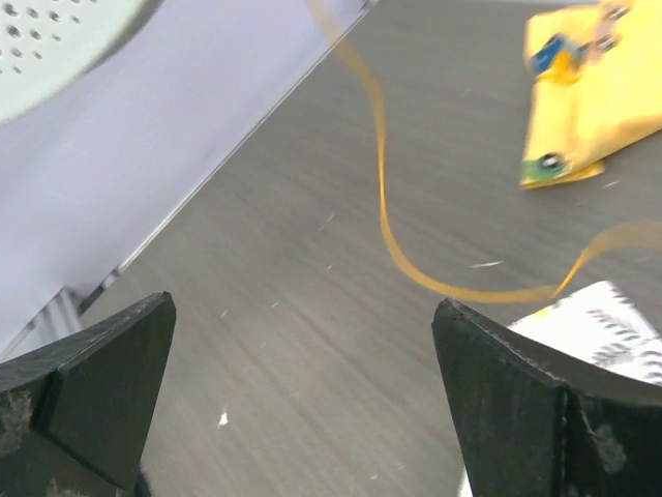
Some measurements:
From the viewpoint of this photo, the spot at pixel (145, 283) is 61.3 centimetres away.
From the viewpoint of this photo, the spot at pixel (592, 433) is 6.9 centimetres away.
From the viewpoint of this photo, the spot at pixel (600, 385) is 7.8 centimetres away.
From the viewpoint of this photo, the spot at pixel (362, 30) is 70.1 centimetres away.
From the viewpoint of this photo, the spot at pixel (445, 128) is 51.4 centimetres away.
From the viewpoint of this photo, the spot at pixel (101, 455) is 9.8 centimetres away.
